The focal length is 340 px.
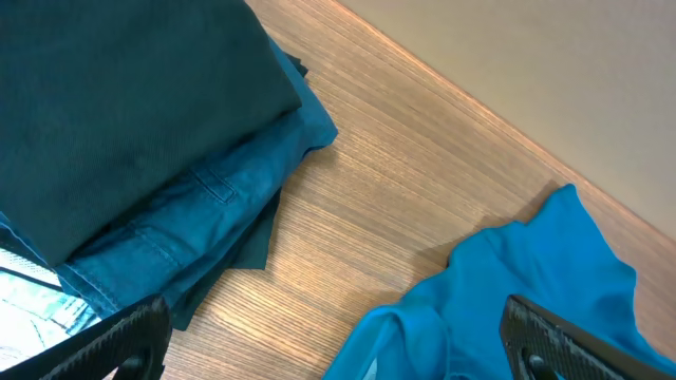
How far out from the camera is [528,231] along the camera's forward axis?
427mm

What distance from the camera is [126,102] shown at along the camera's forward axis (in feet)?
0.639

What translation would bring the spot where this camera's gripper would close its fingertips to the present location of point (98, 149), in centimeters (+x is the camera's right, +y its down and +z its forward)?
(-13.3, -5.7, 9.4)

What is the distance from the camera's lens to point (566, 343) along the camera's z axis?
69 millimetres

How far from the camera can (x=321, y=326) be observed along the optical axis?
32.1 cm

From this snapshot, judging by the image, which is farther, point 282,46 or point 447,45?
point 447,45

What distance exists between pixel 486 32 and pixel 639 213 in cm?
38.8

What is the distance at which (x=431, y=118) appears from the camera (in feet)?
1.403

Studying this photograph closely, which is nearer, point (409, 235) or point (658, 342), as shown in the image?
point (409, 235)

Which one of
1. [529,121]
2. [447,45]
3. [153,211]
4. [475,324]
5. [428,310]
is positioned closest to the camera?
[153,211]

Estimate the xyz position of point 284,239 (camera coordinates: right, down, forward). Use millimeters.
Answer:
(-52, 47, 329)

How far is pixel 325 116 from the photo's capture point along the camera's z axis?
31.4 centimetres

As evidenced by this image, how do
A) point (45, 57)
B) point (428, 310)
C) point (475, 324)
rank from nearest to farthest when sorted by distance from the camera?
point (45, 57) < point (428, 310) < point (475, 324)

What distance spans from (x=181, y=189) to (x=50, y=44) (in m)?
0.107

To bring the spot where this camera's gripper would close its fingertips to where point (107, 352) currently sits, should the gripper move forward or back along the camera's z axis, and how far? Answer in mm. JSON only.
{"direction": "back", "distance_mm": 25}

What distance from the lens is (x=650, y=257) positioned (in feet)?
1.660

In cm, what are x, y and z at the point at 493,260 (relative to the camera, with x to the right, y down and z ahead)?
(18.4, 8.3, 40.5)

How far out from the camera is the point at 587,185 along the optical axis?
0.497 meters

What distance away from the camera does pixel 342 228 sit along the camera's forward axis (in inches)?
13.88

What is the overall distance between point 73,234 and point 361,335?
244 millimetres

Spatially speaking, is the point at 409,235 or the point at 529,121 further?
the point at 529,121

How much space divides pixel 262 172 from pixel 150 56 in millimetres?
105

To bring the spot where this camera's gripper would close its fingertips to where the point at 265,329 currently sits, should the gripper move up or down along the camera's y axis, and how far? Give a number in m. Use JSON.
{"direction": "down", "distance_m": 0.090}

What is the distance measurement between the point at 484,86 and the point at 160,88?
1.259 feet

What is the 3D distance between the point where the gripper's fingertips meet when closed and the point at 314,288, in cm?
24.1

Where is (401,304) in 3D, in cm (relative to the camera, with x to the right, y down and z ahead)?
(6.3, 11.4, 34.1)

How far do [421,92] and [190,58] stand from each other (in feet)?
0.983
